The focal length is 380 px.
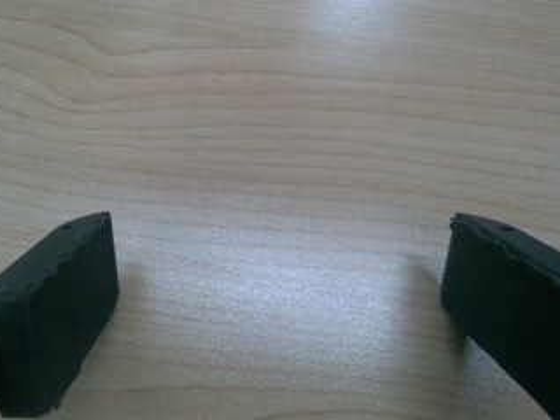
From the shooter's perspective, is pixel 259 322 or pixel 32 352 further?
pixel 259 322

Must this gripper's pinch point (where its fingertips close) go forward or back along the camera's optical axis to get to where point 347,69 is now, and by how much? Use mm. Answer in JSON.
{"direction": "forward", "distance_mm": 33}

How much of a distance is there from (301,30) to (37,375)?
5.74 inches

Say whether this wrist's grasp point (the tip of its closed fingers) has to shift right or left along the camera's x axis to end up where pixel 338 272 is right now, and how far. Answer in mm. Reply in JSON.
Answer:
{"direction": "right", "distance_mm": 18}

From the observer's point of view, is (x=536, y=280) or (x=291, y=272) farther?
(x=291, y=272)

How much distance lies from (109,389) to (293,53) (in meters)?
0.128

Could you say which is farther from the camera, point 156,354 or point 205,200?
point 205,200

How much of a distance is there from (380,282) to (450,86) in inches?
3.27

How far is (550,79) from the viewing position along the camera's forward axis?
5.97 inches

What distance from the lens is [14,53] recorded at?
13.7 centimetres

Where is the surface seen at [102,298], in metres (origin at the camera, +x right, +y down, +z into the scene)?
(-0.038, 0.019, 0.078)

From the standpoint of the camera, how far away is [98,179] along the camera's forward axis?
0.115 meters

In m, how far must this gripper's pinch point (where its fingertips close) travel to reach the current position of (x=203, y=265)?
0.023

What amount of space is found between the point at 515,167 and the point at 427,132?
0.030 m

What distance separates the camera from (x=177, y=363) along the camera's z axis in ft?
0.308

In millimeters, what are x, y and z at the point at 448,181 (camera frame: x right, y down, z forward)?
(54, -9, 127)

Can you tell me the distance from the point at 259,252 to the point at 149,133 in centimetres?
5.6

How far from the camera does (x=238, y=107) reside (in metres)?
0.133

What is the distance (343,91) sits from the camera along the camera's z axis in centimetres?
14.0

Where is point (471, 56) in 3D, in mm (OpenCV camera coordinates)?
(74, -60, 154)

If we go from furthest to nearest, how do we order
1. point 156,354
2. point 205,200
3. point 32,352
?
point 205,200 → point 156,354 → point 32,352

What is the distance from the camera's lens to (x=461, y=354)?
0.335 feet

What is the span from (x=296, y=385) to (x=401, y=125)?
9.2cm

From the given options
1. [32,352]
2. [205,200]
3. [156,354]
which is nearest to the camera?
[32,352]

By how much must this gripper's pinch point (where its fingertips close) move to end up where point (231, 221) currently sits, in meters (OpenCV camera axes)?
(-0.013, -0.003, 0.000)

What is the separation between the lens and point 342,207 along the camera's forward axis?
0.119 meters

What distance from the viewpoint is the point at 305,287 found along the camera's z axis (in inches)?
4.18
